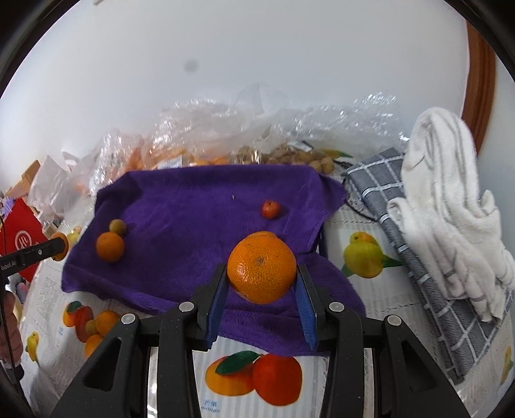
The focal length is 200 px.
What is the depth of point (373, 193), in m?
0.22
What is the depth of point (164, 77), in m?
0.28
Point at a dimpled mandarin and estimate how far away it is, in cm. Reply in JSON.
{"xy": [261, 267], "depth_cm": 10.1}
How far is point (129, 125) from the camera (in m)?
0.36
